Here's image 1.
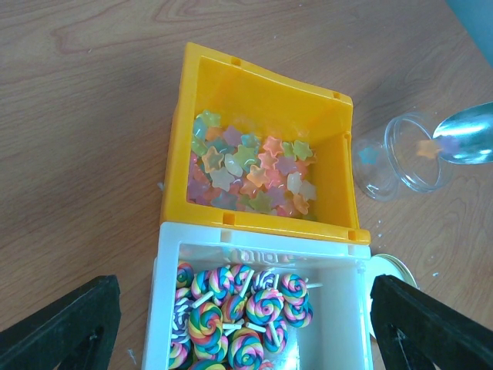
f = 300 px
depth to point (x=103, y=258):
20.7 cm
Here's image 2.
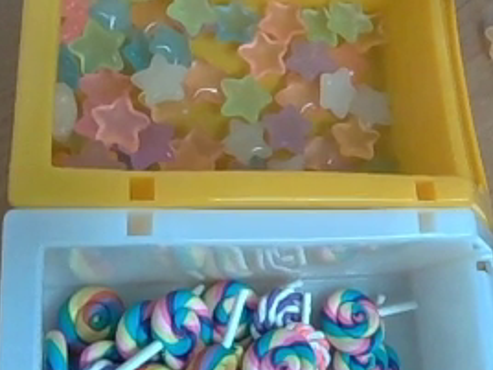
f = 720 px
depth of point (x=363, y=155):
30.3 cm
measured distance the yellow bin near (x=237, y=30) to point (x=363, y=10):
5.9 cm
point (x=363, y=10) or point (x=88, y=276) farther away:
Point (x=363, y=10)
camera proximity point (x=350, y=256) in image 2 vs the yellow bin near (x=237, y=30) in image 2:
Point (x=350, y=256) in image 2
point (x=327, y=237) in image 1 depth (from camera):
19.3 cm
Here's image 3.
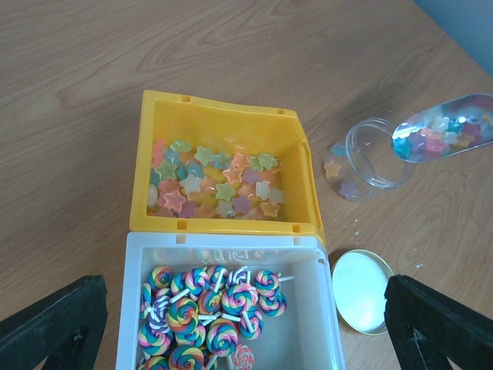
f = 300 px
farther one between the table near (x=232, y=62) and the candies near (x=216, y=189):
The table
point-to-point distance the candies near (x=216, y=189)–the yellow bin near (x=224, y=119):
7.2 cm
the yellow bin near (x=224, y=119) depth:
27.7 cm
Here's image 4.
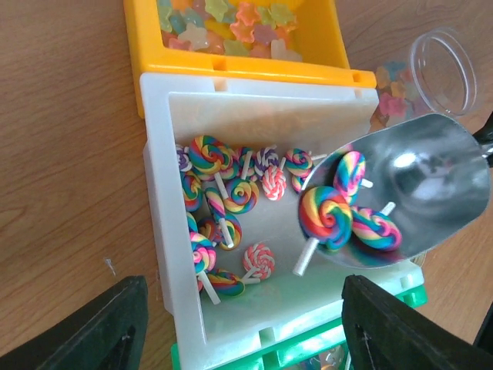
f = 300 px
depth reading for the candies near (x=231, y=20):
23.7 cm
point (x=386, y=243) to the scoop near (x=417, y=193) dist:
4.4 cm
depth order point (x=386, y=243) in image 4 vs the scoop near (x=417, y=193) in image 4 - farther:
The scoop near (x=417, y=193) in image 4
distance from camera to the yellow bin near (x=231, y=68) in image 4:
14.1 cm
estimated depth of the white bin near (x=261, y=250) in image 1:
17.2 cm
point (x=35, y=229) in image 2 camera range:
19.5 cm
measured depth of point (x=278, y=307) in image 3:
27.7 cm
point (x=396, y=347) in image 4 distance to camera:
6.3 cm
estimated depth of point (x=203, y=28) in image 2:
29.8 cm
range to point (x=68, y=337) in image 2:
25.3 cm
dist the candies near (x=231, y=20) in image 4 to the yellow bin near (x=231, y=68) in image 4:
12.2 cm
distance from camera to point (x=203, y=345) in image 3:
24.3 cm
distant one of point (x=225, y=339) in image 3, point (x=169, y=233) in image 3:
Point (x=225, y=339) in image 3
